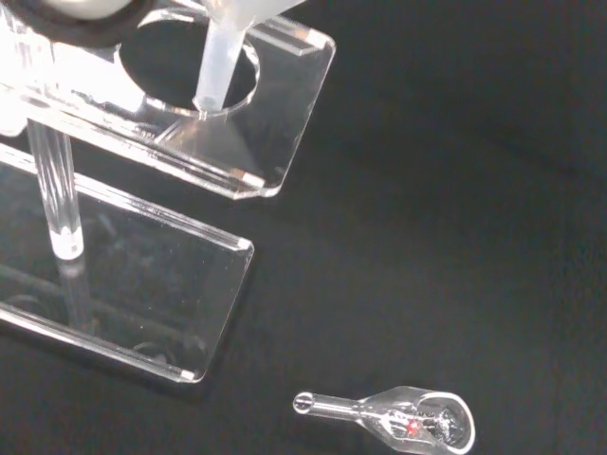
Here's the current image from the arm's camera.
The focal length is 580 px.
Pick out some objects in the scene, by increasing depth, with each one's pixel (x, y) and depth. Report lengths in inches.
1. small glass funnel: [413, 420], 13.2 in
2. clear acrylic rack: [99, 267], 13.5 in

